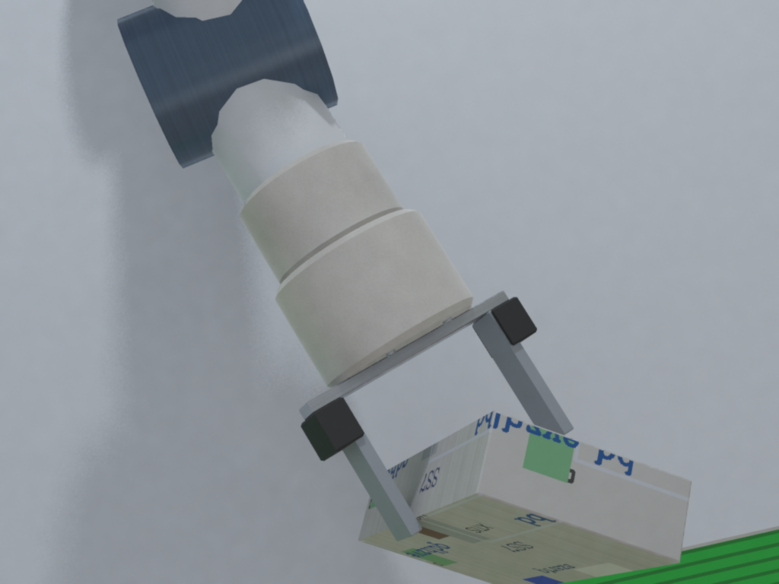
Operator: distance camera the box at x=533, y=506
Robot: 440 mm
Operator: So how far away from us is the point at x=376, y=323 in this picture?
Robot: 498 mm
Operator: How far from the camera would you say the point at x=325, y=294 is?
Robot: 505 mm
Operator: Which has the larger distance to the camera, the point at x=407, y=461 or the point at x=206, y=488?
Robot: the point at x=206, y=488
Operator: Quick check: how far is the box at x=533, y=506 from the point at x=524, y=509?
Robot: 4 mm
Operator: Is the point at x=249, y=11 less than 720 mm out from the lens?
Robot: yes
